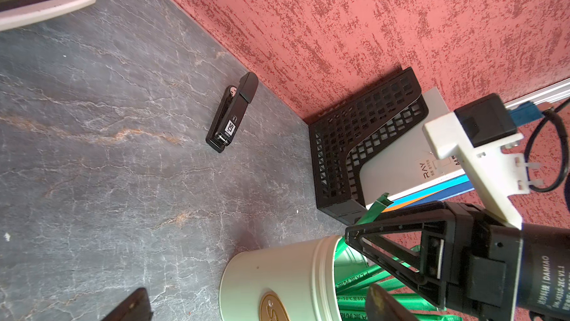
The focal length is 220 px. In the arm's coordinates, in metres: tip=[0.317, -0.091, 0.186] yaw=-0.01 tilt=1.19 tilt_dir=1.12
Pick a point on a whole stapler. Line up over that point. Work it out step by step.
Whole stapler: at (233, 114)
Going straight down, the gripper lands at: (117, 303)
Offset right in the picture ≈ 0.082 m
Offset up in the picture ≈ 0.243 m
Picture right, in the arm's axes = (cos(yaw), sin(yaw)) = (cos(-0.01), sin(-0.01)) = (1.000, -0.010)
Picture up, in the arm's axes = (-sin(yaw), cos(yaw)) = (0.010, 1.000)
Move = offset right × picture right + offset up × picture up = 0.082 × (1.000, -0.010) + 0.243 × (0.010, 1.000) = (0.084, 0.242) m
Target = tip + move = (0.317, -0.091) + (0.084, 0.242) = (0.401, 0.151) m
Distance to move = √(0.084² + 0.242²) = 0.256 m
Lined up already (within 0.02 m)? 0.256 ≥ 0.02, so no
